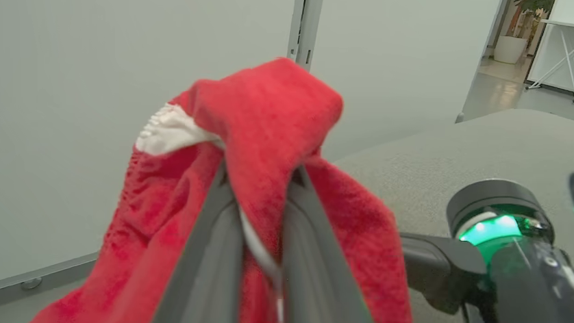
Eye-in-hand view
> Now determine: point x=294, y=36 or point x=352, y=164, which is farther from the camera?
Point x=294, y=36.
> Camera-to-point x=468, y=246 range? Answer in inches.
5.7in.
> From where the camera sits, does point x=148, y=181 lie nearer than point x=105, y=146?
Yep.
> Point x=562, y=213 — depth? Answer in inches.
21.0in.
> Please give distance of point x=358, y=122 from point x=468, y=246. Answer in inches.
37.3in.
